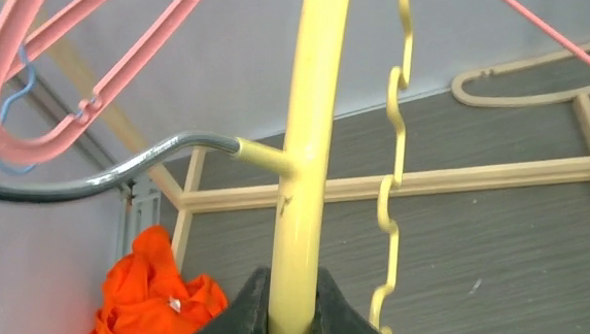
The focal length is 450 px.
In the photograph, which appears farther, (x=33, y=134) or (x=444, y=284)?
(x=33, y=134)

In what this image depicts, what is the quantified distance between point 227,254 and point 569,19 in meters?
0.625

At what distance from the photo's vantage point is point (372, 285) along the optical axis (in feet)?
1.845

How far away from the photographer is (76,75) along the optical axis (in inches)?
18.81

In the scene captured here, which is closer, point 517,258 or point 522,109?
point 517,258

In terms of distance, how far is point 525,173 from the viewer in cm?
57.6

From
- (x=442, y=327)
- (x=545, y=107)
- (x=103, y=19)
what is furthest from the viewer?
(x=545, y=107)

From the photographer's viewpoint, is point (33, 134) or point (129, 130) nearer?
point (129, 130)

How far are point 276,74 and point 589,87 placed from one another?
1.523ft

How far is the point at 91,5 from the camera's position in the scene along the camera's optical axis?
42.5cm

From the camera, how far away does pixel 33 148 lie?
0.976ft

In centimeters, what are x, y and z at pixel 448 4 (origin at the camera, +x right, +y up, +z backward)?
(21.7, 22.8, -64.4)

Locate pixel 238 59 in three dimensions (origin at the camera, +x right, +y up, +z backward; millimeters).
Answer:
(-83, 156, -662)

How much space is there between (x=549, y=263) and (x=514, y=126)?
0.220 metres

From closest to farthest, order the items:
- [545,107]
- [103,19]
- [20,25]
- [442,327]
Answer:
[20,25]
[442,327]
[103,19]
[545,107]

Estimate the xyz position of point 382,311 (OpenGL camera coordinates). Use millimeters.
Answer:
(108, -179, -538)

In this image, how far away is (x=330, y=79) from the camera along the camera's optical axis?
3.84 inches

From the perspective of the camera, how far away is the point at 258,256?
625 mm

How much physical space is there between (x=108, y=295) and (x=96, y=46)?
0.331 meters

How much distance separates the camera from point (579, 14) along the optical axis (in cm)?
68.5

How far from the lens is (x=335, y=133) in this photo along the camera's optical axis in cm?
73.1

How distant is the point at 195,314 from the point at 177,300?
0.030 m

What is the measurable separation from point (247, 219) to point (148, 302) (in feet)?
0.628
